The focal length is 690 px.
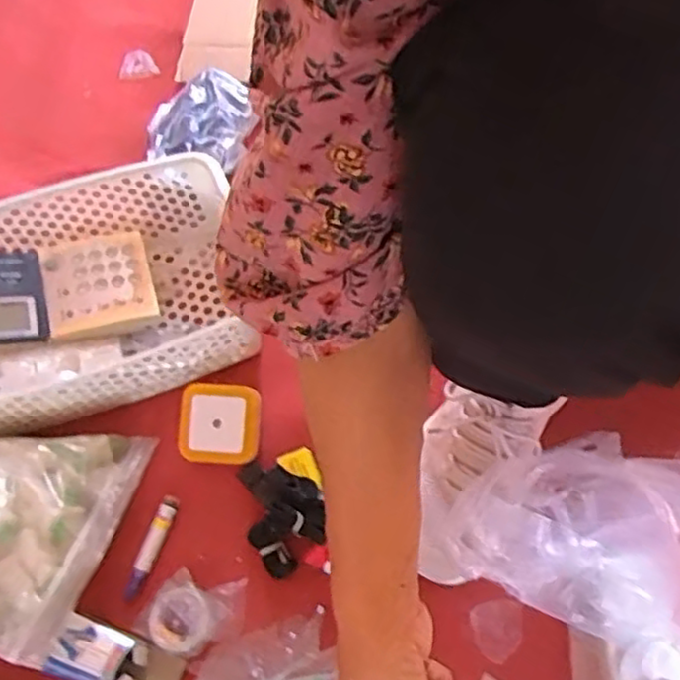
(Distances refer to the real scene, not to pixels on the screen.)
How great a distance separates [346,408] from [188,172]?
0.373 m

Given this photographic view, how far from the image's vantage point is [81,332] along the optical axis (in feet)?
2.042

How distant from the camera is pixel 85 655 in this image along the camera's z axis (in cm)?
49.4

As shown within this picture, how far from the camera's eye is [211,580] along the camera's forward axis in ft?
1.796

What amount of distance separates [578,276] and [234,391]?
288mm

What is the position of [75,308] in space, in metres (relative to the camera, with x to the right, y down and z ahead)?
(-0.232, -0.027, 0.628)

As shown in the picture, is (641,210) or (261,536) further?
(261,536)

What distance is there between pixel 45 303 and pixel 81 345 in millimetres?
51

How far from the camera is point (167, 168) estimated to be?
647mm

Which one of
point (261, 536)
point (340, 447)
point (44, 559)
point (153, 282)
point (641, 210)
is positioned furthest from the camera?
point (153, 282)

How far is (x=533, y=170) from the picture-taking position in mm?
472

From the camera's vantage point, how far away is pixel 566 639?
502 millimetres

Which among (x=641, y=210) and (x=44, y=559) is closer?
(x=641, y=210)

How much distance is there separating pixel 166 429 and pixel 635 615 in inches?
15.93

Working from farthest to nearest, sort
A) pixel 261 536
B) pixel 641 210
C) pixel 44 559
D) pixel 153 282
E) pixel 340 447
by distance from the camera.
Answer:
1. pixel 153 282
2. pixel 261 536
3. pixel 44 559
4. pixel 641 210
5. pixel 340 447

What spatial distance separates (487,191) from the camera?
0.477m

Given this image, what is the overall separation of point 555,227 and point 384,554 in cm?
25.3

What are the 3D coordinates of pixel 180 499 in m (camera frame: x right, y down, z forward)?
(-0.129, 0.131, 0.571)

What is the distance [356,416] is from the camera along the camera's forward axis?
357mm

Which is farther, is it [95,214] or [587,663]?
[95,214]

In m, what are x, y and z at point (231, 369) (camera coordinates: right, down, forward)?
(-0.097, 0.028, 0.637)

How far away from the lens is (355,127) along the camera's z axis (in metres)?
0.239

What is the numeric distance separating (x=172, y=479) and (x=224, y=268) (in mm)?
295
